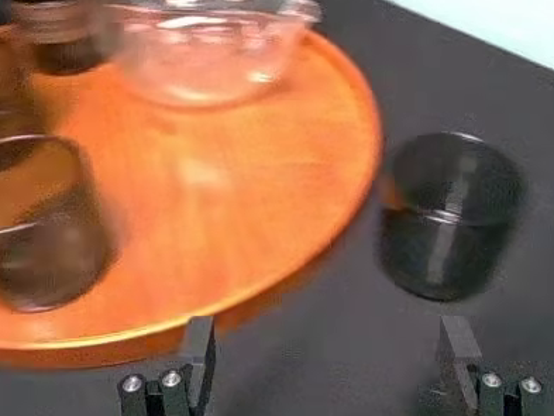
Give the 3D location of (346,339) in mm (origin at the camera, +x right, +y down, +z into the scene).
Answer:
(33, 61, 265)

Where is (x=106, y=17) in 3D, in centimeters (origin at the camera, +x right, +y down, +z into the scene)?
(-11.5, -12.8, 37.0)

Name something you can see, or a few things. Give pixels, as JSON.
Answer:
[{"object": "glass", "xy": [446, 213]}]

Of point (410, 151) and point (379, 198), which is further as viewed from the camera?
point (379, 198)

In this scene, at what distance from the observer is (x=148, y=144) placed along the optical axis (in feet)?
1.200

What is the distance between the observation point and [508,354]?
25.4 centimetres

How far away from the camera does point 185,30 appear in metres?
0.346

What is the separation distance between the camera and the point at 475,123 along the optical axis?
371 millimetres

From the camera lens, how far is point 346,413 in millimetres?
240

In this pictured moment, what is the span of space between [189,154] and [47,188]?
9.1 centimetres

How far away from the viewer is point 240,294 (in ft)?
0.865

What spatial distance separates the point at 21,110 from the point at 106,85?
0.263 ft

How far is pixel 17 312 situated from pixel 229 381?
0.362 feet

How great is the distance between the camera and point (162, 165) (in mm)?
351

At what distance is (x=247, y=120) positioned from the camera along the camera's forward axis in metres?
0.379

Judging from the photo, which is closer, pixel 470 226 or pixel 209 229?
pixel 470 226

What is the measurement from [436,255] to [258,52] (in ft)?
0.582

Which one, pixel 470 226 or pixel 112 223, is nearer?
pixel 470 226
